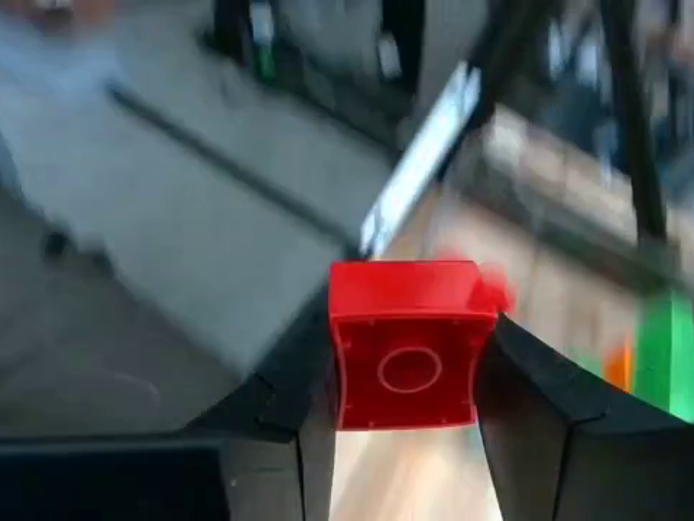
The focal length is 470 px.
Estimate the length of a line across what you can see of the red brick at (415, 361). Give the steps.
Actual size ≈ 3.5 cm
Edges: (415, 261), (415, 427)
Apparent size = 427 − 261 = 166 px
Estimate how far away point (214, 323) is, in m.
1.178
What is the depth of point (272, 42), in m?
0.460
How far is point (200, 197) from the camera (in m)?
1.427
